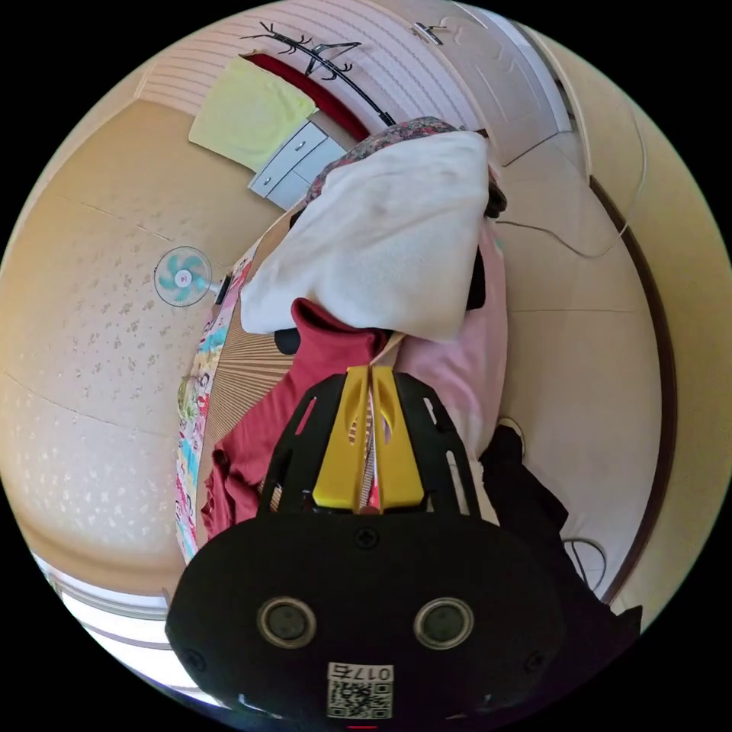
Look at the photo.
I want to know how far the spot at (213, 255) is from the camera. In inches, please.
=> 55.5 in
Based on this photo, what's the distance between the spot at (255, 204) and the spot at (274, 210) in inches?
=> 9.6 in
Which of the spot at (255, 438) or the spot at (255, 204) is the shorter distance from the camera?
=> the spot at (255, 438)
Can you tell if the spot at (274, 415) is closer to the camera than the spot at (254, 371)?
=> yes
